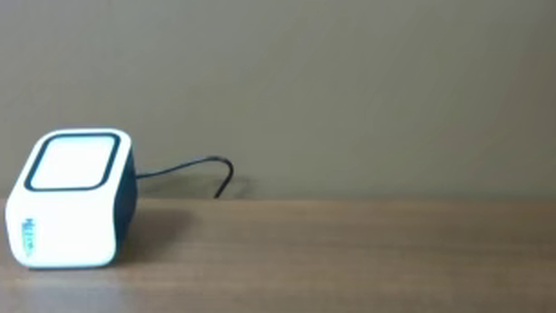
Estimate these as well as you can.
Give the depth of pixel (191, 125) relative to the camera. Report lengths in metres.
0.634
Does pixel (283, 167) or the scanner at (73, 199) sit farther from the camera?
pixel (283, 167)
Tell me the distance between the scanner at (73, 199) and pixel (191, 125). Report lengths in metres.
0.167
